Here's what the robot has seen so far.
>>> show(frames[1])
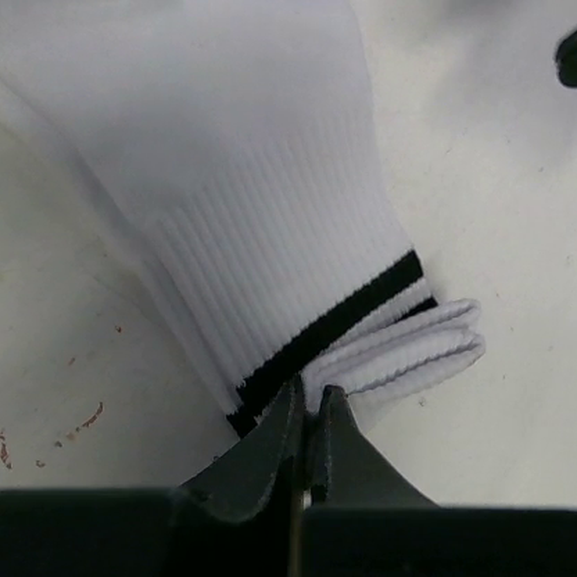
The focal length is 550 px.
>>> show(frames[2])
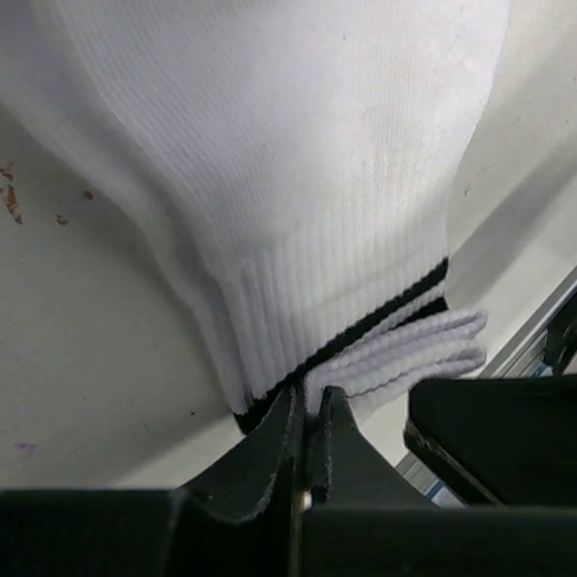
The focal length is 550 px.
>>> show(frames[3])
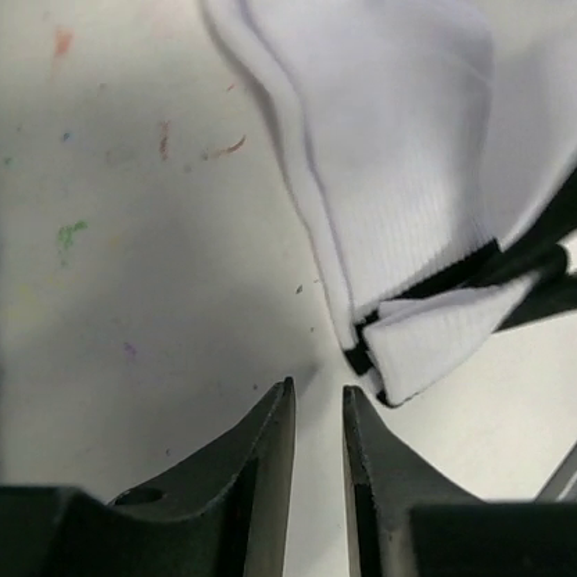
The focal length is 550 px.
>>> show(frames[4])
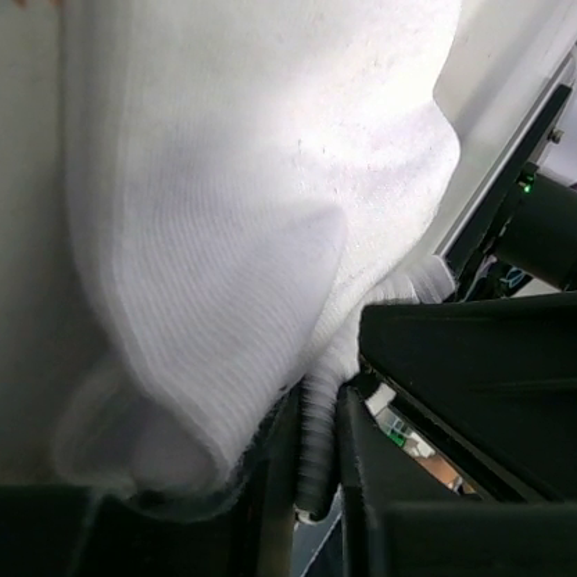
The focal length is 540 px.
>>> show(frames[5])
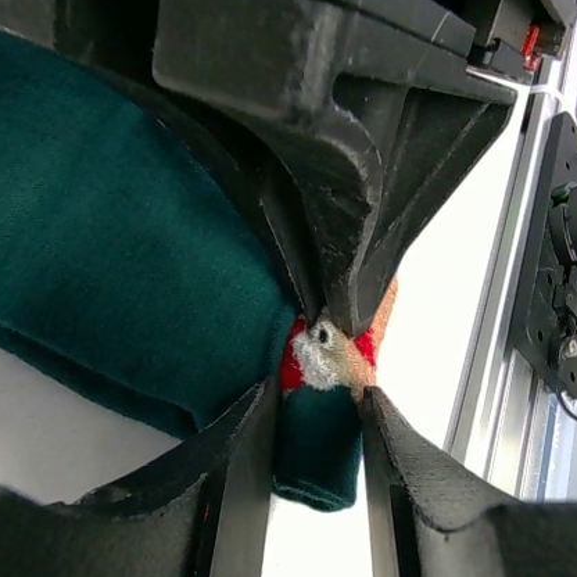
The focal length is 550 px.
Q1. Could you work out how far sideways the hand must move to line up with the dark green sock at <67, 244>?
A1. Left 6.0 cm

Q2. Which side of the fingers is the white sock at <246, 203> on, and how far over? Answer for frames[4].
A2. Left 0.9 cm

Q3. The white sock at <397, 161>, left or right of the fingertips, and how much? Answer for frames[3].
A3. Right 2.3 cm

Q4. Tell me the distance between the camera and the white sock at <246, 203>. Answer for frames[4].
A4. Roughly 8.5 cm

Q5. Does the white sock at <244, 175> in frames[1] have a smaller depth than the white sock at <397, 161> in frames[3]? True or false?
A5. True

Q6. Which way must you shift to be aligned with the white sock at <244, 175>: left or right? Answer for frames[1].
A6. Left

